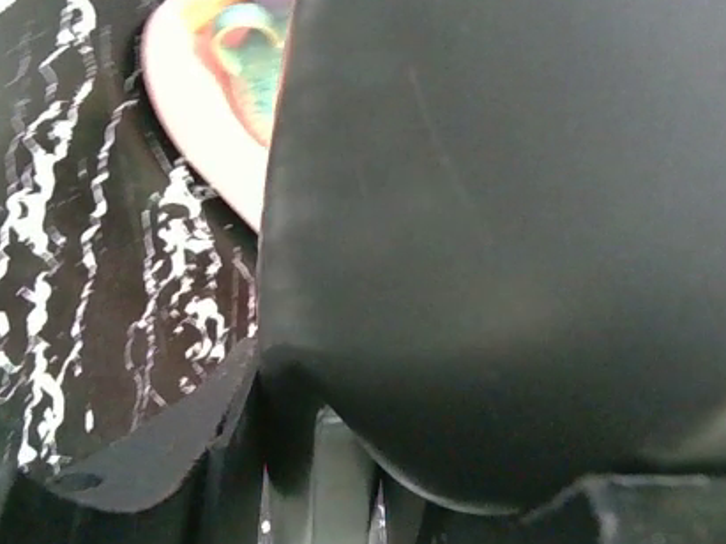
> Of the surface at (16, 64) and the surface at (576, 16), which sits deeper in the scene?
My answer is the surface at (16, 64).
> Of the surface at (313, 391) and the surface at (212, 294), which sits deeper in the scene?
My answer is the surface at (212, 294).
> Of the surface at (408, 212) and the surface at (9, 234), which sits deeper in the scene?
My answer is the surface at (9, 234).
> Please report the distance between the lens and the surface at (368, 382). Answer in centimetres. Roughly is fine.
The depth is 7 centimeters.
